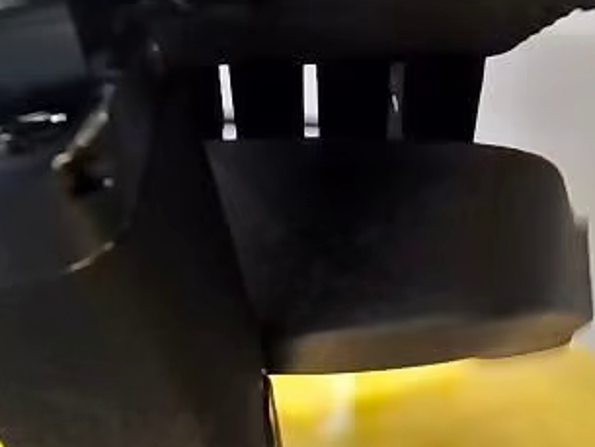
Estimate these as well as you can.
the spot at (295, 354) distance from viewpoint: 8.5 centimeters
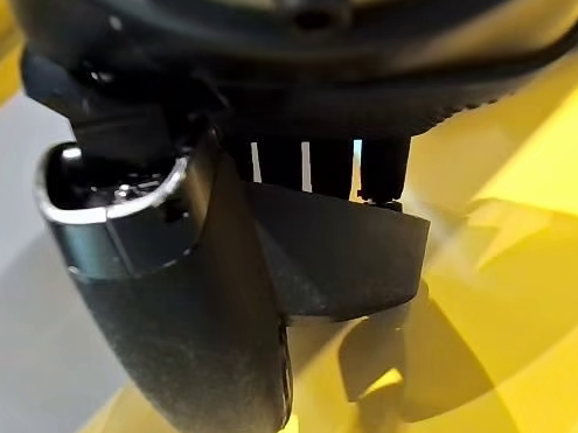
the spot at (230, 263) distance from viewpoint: 6.7 centimeters
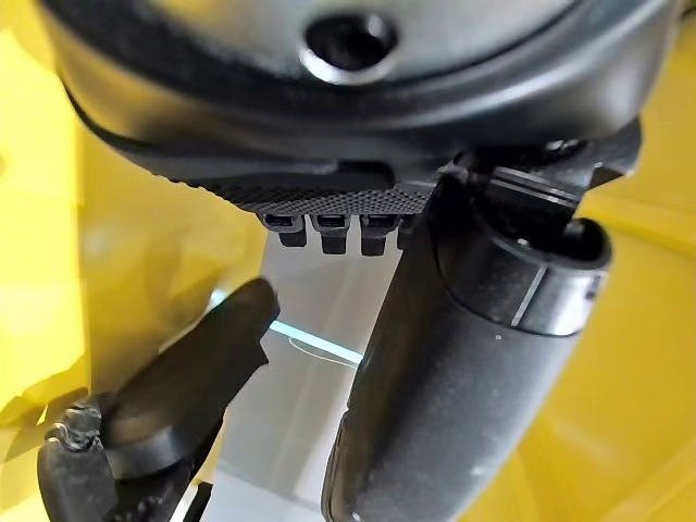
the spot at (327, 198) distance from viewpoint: 8.4 centimeters
